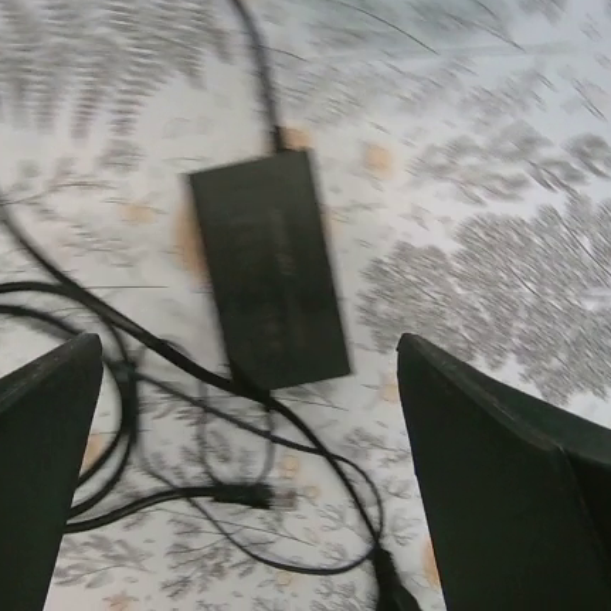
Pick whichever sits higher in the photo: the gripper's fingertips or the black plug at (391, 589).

the gripper's fingertips

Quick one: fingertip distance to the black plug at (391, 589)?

23.0 centimetres

